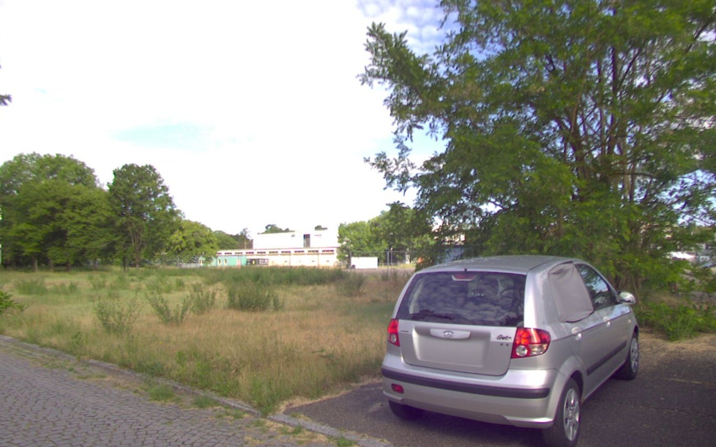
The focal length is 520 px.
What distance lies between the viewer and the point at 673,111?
7.70m

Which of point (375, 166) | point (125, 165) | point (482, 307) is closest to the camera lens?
point (482, 307)

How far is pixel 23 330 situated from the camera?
10.6 metres

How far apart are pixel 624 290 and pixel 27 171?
8806cm

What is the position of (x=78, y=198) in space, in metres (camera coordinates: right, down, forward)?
(-32.95, -2.84, 62.25)

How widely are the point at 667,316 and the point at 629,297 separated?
3.84 metres

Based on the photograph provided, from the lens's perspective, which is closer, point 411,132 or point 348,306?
point 411,132

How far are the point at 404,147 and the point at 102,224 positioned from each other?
54.3 meters

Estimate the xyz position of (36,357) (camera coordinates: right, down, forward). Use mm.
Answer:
(-5265, 2130, 8527)

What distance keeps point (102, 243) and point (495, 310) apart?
54351mm

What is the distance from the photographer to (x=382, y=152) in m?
11.6

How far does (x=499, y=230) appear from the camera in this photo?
7.59 m

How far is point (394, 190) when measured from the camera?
1133cm

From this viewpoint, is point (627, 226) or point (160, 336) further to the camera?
point (160, 336)

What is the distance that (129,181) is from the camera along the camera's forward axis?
5354 centimetres

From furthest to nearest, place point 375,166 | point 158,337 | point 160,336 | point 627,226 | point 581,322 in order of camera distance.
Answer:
point 375,166 > point 160,336 > point 158,337 > point 627,226 > point 581,322

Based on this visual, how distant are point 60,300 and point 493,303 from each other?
18092 mm

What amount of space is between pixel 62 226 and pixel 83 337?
5936cm

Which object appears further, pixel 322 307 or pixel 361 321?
pixel 322 307

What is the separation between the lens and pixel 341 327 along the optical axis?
10.2m

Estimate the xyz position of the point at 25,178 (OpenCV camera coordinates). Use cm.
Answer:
(-4817, -633, 7690)

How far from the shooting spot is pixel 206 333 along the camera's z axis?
10.3m

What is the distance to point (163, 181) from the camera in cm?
5822
